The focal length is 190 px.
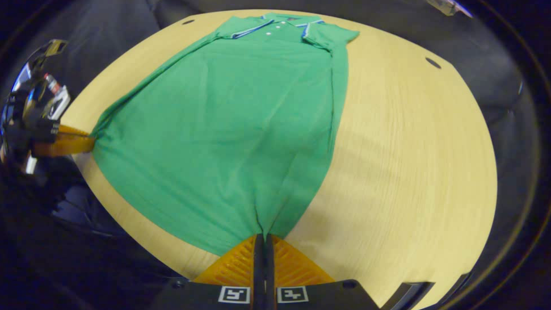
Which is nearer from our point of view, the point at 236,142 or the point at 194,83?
the point at 236,142

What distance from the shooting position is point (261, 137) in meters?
0.182

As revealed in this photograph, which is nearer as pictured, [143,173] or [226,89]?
[143,173]

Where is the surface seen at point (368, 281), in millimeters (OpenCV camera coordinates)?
(89, 130, 111)

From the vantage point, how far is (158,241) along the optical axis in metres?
0.134

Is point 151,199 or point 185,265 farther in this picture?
point 151,199

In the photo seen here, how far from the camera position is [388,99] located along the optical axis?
21.0cm

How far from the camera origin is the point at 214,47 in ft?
0.943

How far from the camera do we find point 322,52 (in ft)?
0.865

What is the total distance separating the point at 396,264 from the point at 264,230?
141 millimetres

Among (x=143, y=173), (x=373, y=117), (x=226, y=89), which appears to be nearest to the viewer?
(x=143, y=173)

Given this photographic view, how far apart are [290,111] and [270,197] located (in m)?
0.108

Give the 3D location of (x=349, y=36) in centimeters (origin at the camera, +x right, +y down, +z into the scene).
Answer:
(17.4, -30.4, 30.3)

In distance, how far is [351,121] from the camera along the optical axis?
0.625ft

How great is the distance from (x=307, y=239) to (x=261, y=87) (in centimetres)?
20.2

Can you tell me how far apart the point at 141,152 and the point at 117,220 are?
0.106m

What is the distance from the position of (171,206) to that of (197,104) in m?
0.145

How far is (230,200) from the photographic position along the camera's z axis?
0.153 meters

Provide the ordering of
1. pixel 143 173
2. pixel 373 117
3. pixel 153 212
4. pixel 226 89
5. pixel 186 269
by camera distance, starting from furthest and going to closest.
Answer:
1. pixel 226 89
2. pixel 373 117
3. pixel 143 173
4. pixel 153 212
5. pixel 186 269

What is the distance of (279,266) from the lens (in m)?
0.092

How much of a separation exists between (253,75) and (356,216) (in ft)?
0.763

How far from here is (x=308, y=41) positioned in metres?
0.274

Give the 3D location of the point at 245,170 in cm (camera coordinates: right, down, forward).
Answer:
(-2.7, 1.6, 16.6)
